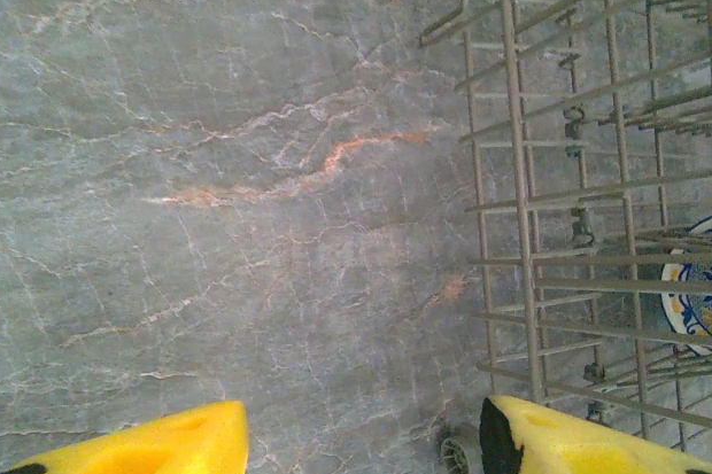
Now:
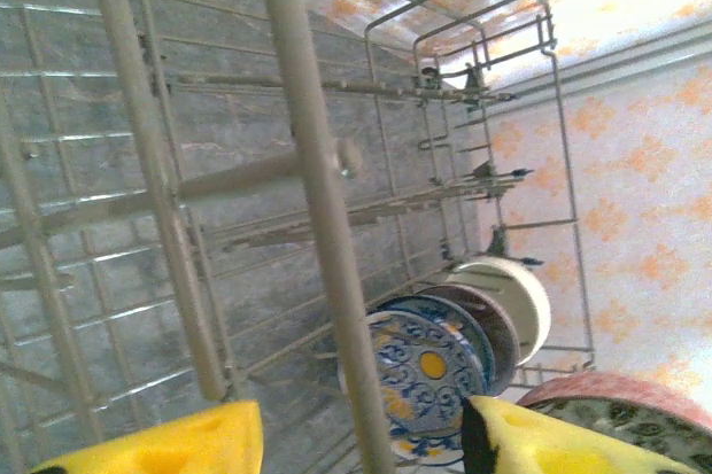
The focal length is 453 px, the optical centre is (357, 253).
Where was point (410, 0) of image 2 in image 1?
out of view
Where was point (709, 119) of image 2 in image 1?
out of view
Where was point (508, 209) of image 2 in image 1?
out of view
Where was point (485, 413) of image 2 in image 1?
on the gripper
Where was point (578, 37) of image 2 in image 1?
out of view
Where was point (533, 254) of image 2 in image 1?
out of view
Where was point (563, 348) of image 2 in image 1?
out of view
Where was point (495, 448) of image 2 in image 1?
on the gripper
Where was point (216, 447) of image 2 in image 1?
on the gripper
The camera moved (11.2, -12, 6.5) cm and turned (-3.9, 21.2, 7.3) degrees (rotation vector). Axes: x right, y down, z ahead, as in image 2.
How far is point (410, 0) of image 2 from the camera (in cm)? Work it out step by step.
Same point in image 1: out of view, so can't triangulate
Estimated depth ≈ 42.6 cm
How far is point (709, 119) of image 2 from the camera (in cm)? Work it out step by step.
Same point in image 1: out of view, so can't triangulate
Estimated depth ≈ 54.5 cm
